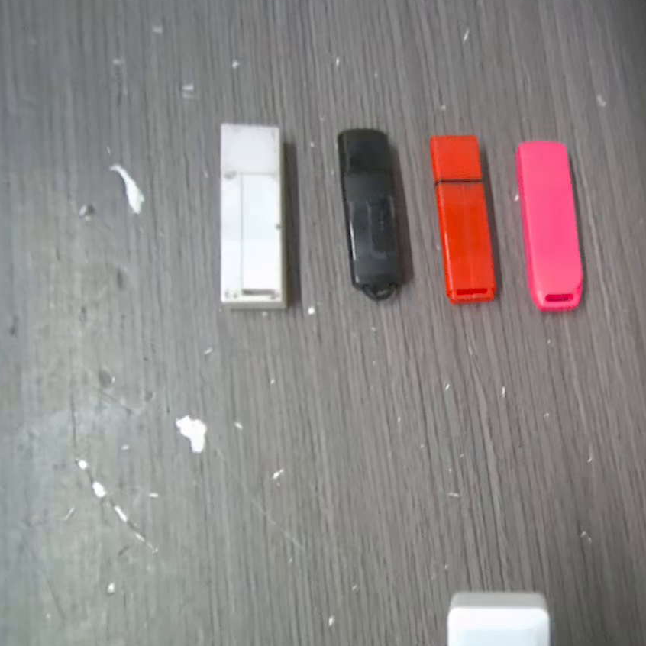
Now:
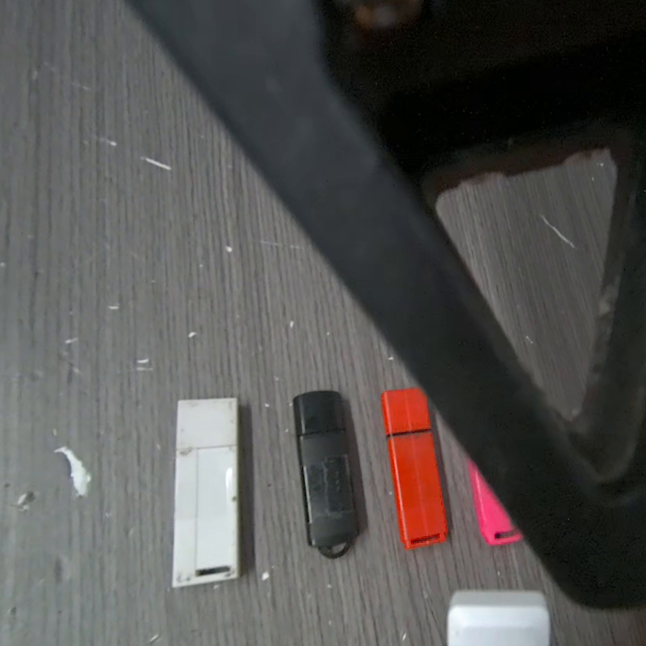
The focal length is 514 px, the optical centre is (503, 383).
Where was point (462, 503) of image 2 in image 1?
[513, 266]
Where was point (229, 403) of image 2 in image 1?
[272, 132]
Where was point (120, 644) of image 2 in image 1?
[178, 351]
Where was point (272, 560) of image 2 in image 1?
[317, 296]
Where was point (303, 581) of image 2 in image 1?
[348, 321]
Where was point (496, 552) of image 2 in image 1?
[547, 319]
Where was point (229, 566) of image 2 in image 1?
[274, 290]
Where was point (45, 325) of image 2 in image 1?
[93, 44]
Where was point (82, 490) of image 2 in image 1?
[137, 208]
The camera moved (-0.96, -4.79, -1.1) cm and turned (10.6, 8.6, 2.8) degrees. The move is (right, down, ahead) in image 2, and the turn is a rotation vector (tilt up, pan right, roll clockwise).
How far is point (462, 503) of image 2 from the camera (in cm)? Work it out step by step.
In image 1: (513, 266)
Lens distortion: small, but non-square pixels can throw off triangulation
Depth by eye ≈ 20.0 cm
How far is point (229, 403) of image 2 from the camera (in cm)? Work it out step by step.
In image 1: (272, 132)
Lens distortion: small, but non-square pixels can throw off triangulation
Depth by eye ≈ 17.7 cm
